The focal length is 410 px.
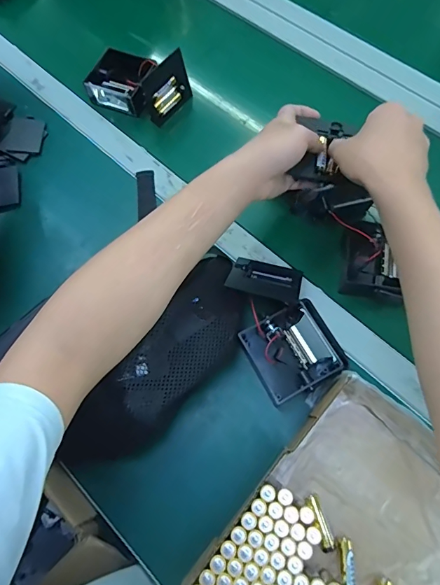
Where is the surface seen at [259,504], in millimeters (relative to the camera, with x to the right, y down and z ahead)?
(36, 193, 381)

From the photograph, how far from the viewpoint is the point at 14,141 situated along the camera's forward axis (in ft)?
1.995

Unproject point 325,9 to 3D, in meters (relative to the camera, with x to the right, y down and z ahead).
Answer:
(0.325, -0.874, 1.225)

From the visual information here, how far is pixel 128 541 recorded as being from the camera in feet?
1.376

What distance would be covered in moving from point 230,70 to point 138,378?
81.9cm

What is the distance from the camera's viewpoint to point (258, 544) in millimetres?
370

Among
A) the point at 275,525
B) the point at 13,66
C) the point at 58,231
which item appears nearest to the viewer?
the point at 275,525

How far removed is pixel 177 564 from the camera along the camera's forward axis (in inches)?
16.24

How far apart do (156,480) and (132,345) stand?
0.160 m

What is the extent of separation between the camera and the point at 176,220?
0.384 meters

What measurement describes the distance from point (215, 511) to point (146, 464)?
86mm

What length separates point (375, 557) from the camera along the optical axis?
15.66 inches

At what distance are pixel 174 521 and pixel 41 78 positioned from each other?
678 mm

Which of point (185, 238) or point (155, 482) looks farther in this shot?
point (155, 482)

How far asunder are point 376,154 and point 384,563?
38.8 centimetres

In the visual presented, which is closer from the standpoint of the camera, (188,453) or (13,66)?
(188,453)

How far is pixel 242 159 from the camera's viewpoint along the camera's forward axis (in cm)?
40.8

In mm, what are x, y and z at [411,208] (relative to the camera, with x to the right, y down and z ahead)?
(162, -72, 340)

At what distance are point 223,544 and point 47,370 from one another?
0.716 feet

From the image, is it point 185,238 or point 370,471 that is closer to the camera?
point 185,238

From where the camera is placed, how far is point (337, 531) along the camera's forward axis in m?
0.410

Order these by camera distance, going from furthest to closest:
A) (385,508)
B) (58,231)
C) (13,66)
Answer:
1. (13,66)
2. (58,231)
3. (385,508)

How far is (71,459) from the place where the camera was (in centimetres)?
42.5
